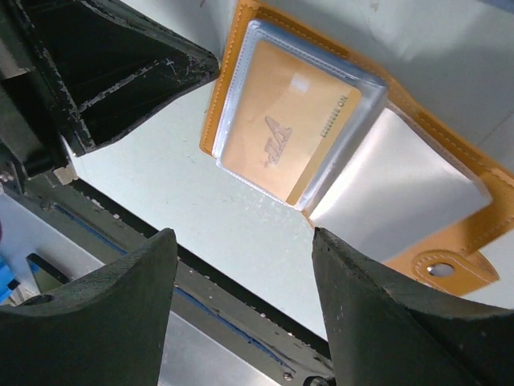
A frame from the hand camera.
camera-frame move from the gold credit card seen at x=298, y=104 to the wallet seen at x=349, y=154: 2.6 cm right, 2.4 cm down and 0.4 cm forward
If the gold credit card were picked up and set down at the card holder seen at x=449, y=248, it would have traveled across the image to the right.
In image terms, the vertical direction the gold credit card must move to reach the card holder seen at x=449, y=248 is down.
